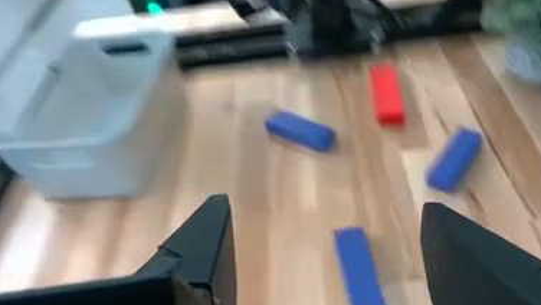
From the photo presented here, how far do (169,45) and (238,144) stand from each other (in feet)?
0.46

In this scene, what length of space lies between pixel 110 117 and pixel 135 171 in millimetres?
143

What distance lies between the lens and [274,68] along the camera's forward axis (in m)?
0.60

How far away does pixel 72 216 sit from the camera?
470 mm

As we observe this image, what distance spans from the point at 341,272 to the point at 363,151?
13.9 centimetres

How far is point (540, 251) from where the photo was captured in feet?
1.13

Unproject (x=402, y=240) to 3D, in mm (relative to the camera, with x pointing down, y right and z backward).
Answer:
(73, 109, -377)

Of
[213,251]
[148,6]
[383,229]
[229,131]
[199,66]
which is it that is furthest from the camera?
[148,6]

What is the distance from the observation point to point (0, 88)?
2.44 metres

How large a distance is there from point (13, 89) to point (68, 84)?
6.954 ft

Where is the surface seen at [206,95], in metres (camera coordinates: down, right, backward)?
(-0.070, -0.076, -0.581)

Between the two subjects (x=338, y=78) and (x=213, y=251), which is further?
(x=338, y=78)

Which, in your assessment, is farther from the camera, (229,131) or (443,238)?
(229,131)

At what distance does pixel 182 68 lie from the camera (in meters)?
0.63

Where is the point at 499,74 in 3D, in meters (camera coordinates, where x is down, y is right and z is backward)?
(-0.091, 0.265, -0.510)

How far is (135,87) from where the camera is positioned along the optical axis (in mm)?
591

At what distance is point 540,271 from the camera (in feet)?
0.22

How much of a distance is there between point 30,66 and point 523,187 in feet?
8.68

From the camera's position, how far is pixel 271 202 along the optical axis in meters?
0.44

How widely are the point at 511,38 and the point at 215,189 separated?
0.34 m

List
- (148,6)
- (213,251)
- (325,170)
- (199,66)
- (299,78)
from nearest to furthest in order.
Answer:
(213,251) → (325,170) → (299,78) → (199,66) → (148,6)

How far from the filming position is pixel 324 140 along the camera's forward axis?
468 millimetres

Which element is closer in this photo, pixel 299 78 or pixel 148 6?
pixel 299 78
